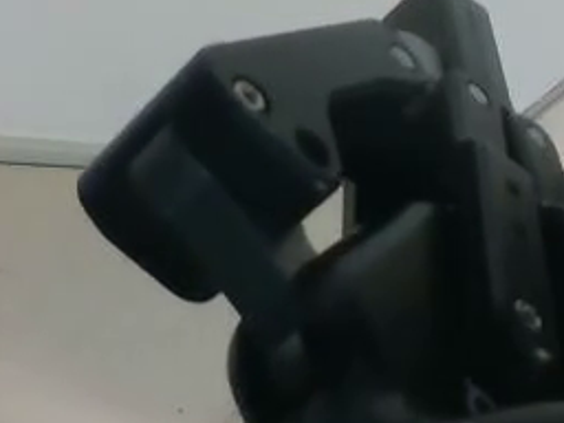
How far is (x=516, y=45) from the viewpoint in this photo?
60.1cm

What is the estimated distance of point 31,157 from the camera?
19.50 inches

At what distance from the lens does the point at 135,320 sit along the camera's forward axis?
68.4cm

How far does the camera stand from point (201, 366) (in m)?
0.786

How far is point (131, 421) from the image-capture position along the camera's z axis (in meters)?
0.796

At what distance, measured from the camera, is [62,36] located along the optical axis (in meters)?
0.442

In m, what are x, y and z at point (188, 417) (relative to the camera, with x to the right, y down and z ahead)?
(-0.060, 0.131, 0.849)

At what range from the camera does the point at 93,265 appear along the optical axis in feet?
1.994

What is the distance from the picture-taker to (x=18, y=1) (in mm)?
416

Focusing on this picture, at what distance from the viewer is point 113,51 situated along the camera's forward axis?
462mm
